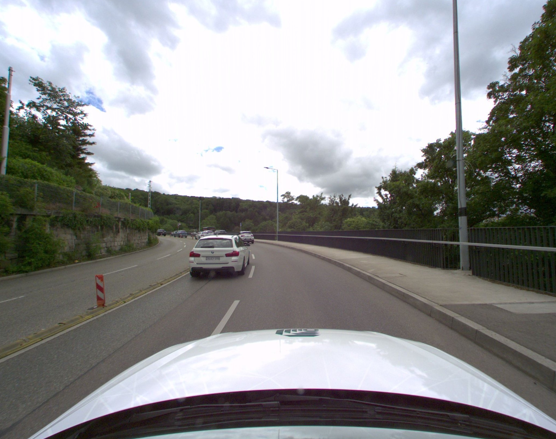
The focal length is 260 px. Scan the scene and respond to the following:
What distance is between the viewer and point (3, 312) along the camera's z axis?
5858mm

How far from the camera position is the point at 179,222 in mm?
78290

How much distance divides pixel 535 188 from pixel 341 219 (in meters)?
18.5

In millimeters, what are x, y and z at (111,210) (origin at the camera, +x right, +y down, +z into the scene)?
(-12056, -592, 19974)

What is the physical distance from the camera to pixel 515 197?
958 centimetres

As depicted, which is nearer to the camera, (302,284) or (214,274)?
(302,284)

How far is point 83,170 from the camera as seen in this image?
33546mm

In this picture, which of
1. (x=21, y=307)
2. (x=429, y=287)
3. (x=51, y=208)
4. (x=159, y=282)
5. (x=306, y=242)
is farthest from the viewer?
(x=306, y=242)

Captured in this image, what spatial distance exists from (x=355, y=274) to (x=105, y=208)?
1834 cm

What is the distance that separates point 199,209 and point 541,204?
74246 mm

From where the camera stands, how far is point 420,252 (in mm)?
9374

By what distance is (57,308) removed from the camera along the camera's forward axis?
5987mm

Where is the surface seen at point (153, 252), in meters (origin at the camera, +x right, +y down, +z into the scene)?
(-10.08, 2.70, 22.11)

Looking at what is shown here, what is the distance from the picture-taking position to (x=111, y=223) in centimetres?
1819

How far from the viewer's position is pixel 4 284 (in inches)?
371

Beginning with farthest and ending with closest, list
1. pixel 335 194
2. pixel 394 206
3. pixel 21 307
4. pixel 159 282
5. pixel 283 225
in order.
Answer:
pixel 283 225 → pixel 335 194 → pixel 394 206 → pixel 159 282 → pixel 21 307

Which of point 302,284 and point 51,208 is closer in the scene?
point 302,284

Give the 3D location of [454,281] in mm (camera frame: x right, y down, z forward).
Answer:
(4365, 1506, 6155)

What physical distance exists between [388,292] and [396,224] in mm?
11070

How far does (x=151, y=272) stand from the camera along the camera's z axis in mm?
10964

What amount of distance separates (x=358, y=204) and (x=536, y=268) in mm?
22564

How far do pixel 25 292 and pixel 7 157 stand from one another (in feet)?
36.3

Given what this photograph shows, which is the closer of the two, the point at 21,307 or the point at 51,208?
the point at 21,307
